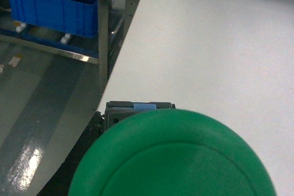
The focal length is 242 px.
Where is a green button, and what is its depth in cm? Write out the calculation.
Pixel: (176, 160)
Endpoints: (83, 157), (258, 157)
Span in the image = 258 - 83 = 175 px
Actual span ≈ 5.3 cm
Depth = focal length * actual span / span in the image = 242 * 5.3 / 175 = 7.3 cm
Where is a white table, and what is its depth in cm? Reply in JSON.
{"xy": [209, 48], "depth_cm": 41.9}
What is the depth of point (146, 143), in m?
0.073
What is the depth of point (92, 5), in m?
0.997
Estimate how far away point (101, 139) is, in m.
0.078
